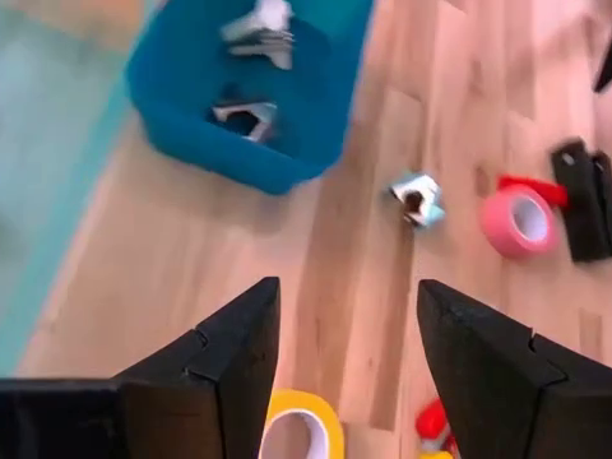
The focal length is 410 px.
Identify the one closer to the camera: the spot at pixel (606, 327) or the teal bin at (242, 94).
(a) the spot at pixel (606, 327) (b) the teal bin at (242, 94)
(b) the teal bin at (242, 94)
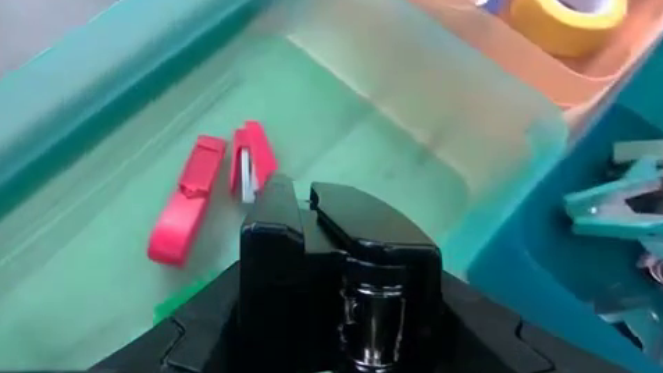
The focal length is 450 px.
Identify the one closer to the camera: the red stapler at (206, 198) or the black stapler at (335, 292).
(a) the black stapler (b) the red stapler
(a) the black stapler
